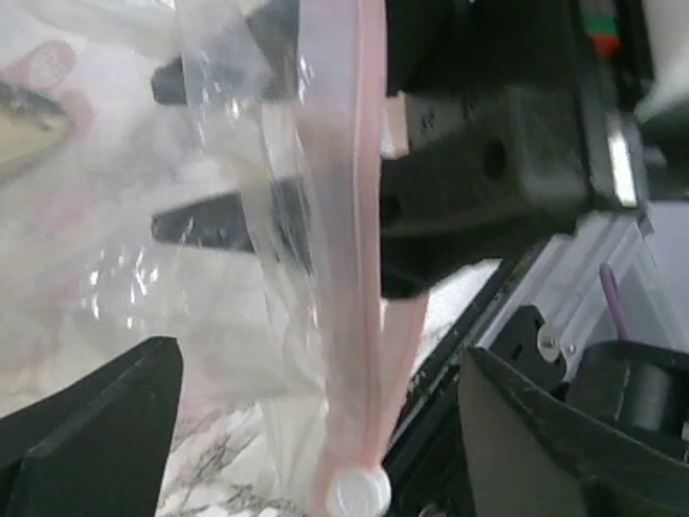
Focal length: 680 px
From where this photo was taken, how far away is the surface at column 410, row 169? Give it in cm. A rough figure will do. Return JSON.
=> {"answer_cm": 14}
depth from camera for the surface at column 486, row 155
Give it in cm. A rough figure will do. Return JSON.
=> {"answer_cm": 13}
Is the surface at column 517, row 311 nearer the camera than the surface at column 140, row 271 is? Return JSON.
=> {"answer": false}
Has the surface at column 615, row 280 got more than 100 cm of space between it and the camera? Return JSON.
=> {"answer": false}
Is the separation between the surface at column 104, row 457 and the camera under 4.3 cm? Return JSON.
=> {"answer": false}
